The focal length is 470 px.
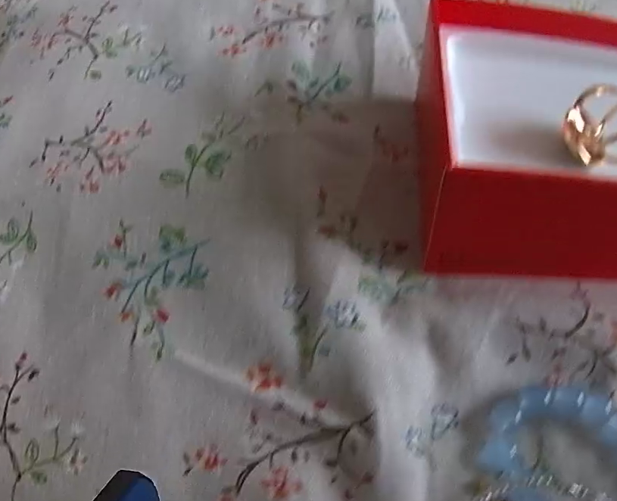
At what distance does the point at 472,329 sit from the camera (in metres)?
0.181

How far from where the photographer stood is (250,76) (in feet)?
0.797

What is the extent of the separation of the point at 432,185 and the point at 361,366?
0.063m

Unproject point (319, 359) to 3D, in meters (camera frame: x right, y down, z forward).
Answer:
(0.003, 0.035, 0.176)

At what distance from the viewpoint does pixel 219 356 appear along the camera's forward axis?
0.589ft

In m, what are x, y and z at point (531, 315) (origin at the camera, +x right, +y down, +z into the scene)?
(0.078, 0.023, 0.182)

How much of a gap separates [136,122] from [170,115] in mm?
16

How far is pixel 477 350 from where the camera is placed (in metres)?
0.178

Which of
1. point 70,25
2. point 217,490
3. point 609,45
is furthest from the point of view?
point 70,25

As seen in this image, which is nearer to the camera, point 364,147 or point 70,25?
point 364,147

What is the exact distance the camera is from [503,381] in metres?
0.172

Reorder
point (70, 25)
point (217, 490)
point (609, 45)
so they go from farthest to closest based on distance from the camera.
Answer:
1. point (70, 25)
2. point (609, 45)
3. point (217, 490)

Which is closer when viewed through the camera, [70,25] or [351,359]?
[351,359]

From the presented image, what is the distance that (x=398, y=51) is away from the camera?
0.832 ft

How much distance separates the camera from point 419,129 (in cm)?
22.7

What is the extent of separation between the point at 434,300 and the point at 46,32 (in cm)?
26.5

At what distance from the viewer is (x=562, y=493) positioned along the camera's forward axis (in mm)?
151

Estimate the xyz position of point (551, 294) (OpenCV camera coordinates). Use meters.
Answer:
(0.087, 0.015, 0.185)

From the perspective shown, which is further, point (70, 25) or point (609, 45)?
point (70, 25)

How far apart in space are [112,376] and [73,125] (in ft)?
0.410

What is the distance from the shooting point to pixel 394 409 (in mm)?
168

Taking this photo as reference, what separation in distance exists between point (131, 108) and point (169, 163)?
0.043m
